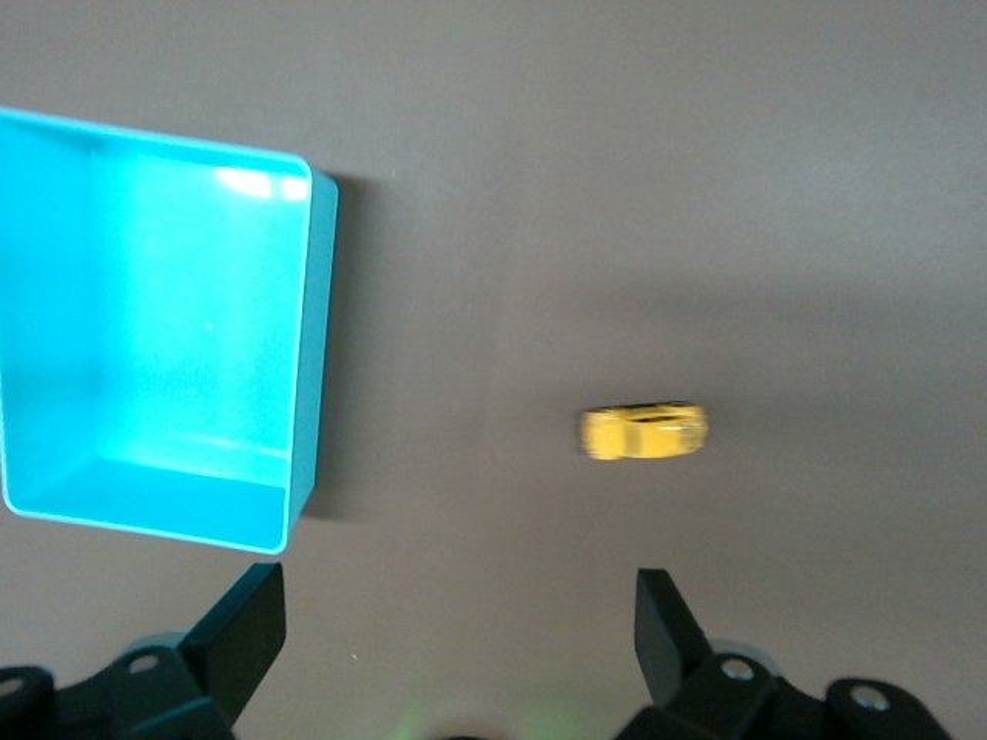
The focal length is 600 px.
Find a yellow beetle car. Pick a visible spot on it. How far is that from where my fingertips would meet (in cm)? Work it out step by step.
Where the fingertips would meet: at (460, 602), depth ≈ 16.4 cm
Yellow beetle car: at (645, 430), depth ≈ 53.6 cm
Forward = object depth − fingertip depth = 53.6 − 16.4 = 37.2 cm
Right of the fingertips ≈ 14.2 cm
Down from the fingertips ≈ -1.4 cm
Straight-line distance = √(forward² + right² + down²) = √(37.2² + 14.2² + (-1.4)²) = 39.8 cm
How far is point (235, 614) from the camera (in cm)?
12.4
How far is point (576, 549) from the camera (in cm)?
60.4
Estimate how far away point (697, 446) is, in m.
0.569
